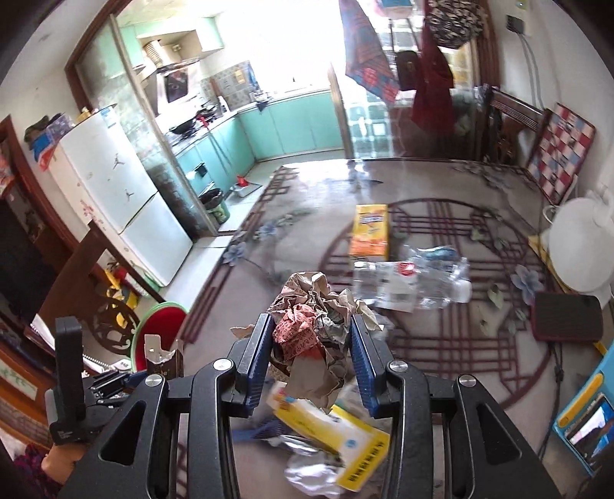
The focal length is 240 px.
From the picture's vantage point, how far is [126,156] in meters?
1.189

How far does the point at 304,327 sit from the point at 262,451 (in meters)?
0.247

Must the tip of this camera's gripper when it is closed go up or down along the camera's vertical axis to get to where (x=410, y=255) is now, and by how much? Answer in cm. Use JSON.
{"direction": "up", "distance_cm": 4.2}

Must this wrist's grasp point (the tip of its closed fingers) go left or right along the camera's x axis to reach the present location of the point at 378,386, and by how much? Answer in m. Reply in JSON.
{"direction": "right", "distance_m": 0.023}

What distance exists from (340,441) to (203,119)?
2.375m

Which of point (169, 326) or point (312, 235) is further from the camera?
point (169, 326)

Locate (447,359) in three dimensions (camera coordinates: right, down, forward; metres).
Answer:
(0.179, 0.128, 0.246)

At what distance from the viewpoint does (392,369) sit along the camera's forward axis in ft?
0.238

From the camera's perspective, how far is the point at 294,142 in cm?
254.2

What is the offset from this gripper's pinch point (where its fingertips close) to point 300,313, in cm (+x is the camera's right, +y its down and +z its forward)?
(-0.5, -0.9, -1.0)

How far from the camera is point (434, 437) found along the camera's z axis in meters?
0.186

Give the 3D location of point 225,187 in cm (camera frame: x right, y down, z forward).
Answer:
(-85.6, -74.5, 226.7)

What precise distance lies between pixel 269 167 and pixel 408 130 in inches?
79.65

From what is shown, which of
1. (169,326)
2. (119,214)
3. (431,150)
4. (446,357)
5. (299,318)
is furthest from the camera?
(119,214)

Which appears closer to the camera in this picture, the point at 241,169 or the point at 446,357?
the point at 446,357

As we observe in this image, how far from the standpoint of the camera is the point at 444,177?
0.500 m

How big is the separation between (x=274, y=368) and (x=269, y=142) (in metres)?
2.921

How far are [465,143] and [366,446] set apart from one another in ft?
4.180

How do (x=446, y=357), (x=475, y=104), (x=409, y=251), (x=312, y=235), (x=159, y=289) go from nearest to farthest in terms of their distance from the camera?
(x=446, y=357) → (x=409, y=251) → (x=312, y=235) → (x=475, y=104) → (x=159, y=289)

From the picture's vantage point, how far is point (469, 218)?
1.283 ft

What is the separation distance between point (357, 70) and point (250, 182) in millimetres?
1920

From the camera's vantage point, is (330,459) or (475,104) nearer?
(330,459)

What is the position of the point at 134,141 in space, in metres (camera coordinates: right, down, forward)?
(-1.386, -0.945, 1.338)

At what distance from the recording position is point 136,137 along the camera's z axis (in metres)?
1.308

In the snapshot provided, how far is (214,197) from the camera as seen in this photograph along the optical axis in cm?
189.9

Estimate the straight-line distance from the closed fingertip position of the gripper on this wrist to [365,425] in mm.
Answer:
151

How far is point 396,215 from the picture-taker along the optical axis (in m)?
0.446
